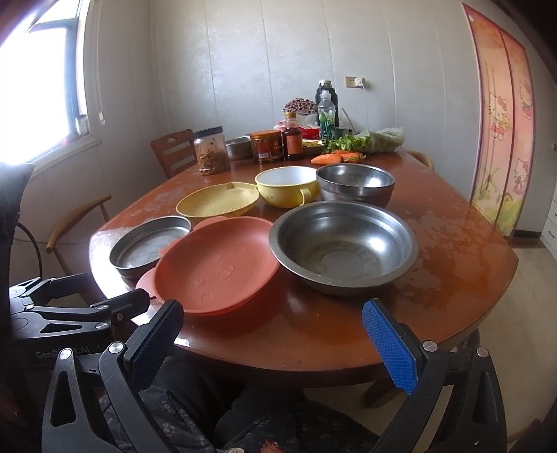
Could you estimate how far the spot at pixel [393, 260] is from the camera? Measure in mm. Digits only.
202
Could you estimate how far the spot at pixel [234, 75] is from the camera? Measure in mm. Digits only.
1108
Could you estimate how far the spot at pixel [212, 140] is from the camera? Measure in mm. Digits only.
556
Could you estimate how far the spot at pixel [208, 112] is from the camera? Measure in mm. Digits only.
1286
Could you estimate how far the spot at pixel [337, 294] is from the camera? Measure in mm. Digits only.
177
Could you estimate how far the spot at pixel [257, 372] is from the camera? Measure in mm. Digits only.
142
